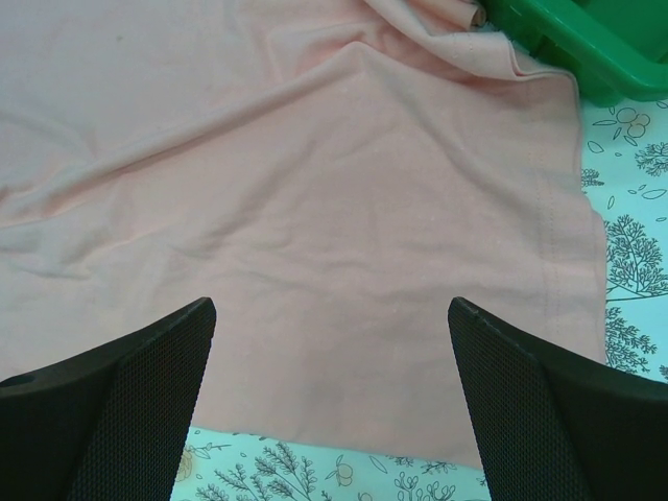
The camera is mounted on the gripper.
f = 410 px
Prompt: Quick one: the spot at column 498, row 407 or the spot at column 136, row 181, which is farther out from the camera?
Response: The spot at column 136, row 181

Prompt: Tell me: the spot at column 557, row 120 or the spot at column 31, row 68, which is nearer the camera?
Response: The spot at column 557, row 120

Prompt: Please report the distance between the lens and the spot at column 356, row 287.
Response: About 25.4 centimetres

